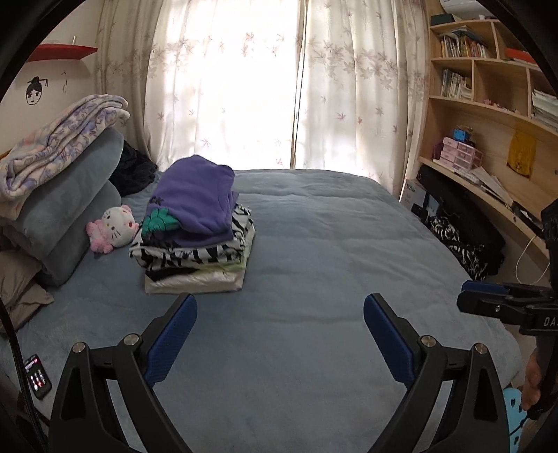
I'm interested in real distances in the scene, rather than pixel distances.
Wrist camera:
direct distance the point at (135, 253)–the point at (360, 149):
1.351 m
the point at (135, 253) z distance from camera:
0.387 m
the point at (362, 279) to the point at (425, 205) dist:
0.979 m
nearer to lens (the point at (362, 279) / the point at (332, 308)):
the point at (332, 308)
